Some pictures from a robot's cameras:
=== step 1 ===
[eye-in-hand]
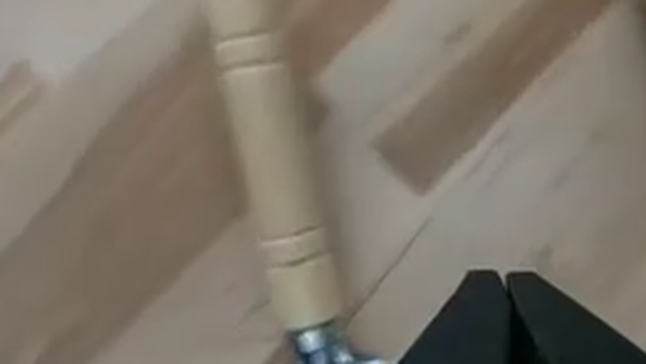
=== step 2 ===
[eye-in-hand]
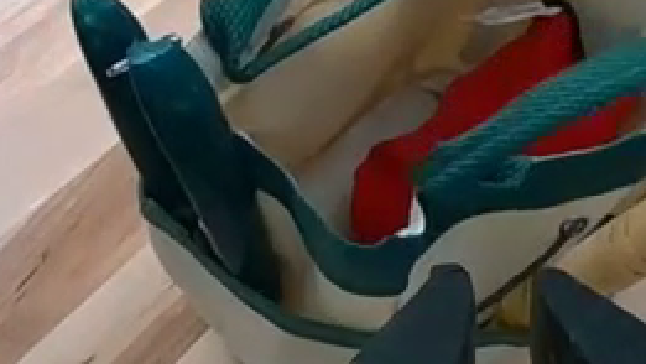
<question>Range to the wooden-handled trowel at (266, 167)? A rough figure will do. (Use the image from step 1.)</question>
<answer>around 20 cm</answer>
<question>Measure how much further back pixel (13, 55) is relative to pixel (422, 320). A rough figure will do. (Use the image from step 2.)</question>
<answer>around 30 cm</answer>
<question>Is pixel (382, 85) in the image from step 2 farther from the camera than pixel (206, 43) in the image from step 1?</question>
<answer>yep</answer>
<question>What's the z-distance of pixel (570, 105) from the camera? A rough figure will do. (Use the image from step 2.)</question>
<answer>around 20 cm</answer>
